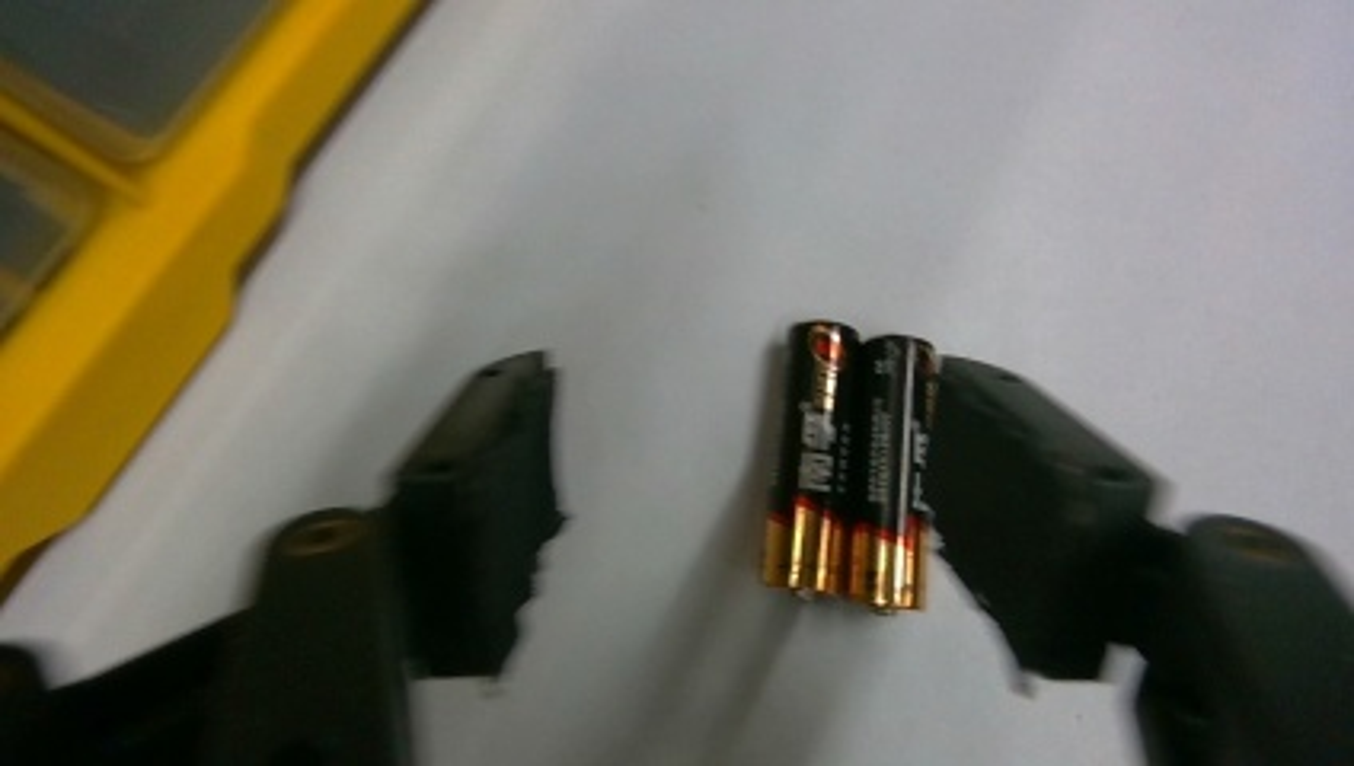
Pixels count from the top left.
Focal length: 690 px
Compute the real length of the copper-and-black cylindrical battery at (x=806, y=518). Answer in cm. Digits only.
4.7
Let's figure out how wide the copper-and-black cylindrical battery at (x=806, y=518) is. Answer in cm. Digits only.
1.1
